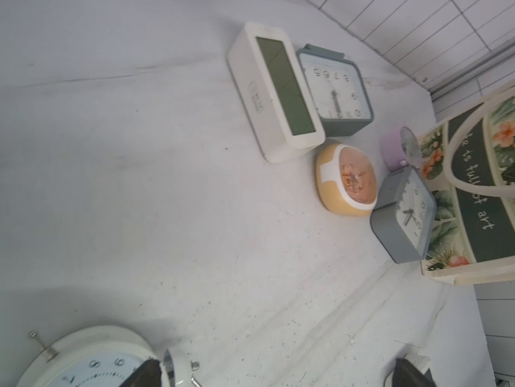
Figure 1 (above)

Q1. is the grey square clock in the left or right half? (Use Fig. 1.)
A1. right

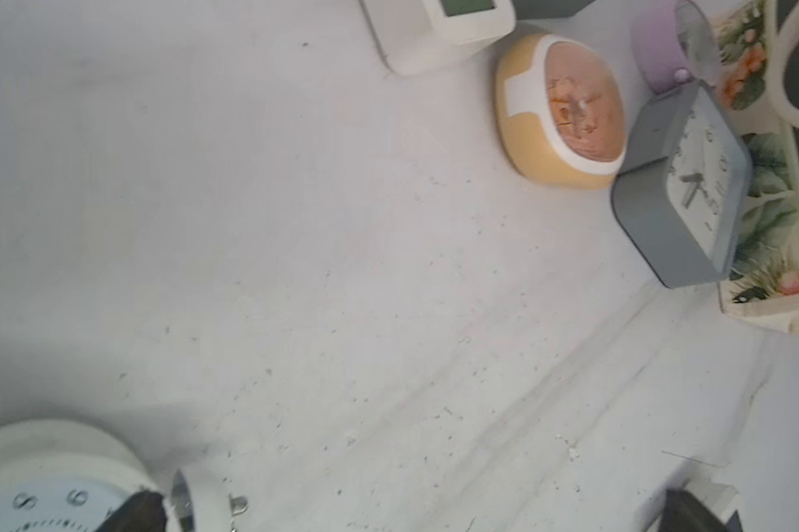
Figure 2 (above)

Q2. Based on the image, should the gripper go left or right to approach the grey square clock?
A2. right

